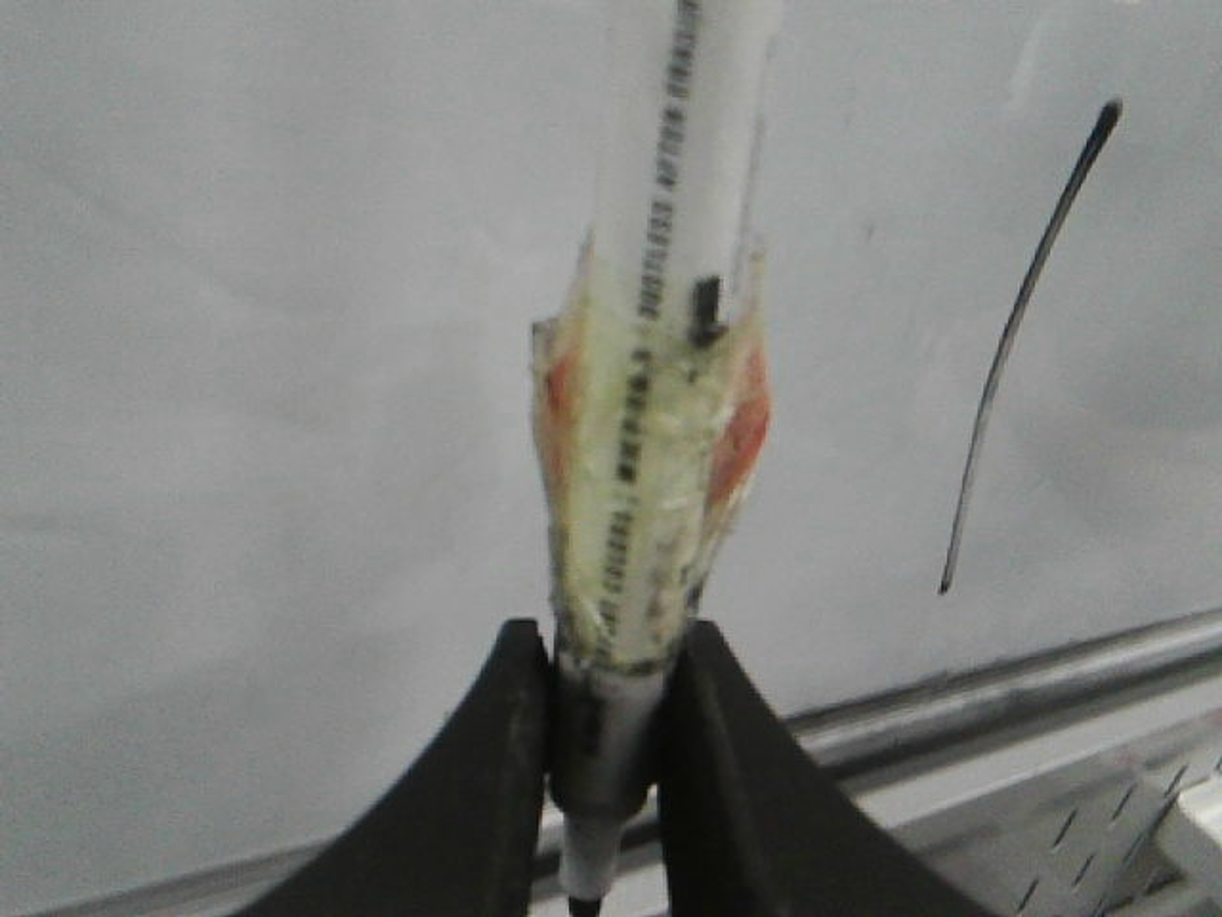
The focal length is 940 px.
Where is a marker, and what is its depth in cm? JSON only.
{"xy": [652, 367], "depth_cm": 7.6}
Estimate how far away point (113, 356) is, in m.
0.124
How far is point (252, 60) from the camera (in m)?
0.118
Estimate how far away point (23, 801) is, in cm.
14.7
